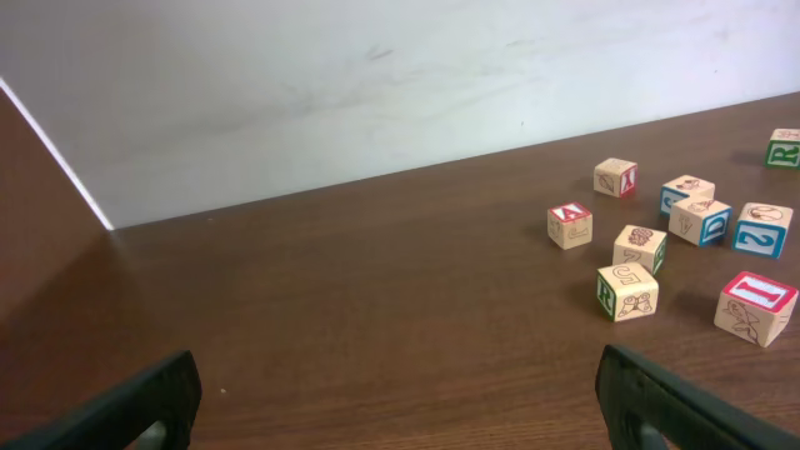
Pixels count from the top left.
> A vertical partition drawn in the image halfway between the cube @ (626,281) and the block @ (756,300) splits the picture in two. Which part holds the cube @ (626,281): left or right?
Left
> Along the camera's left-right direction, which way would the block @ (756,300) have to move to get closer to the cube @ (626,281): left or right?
Left
